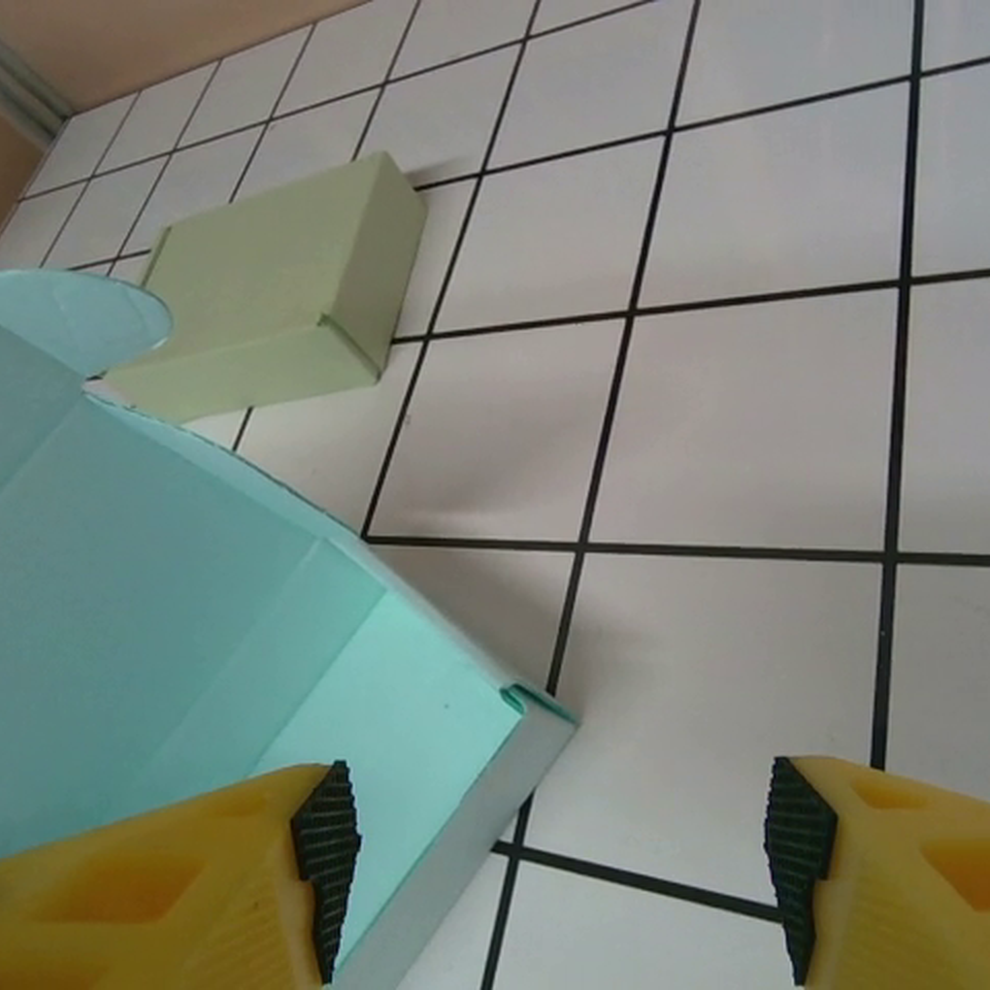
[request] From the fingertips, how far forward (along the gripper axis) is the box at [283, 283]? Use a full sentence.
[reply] Ignoring sideways offset, the box at [283, 283] is ahead of the fingertips along the tool axis by 30.6 centimeters.
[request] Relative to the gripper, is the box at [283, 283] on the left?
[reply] yes
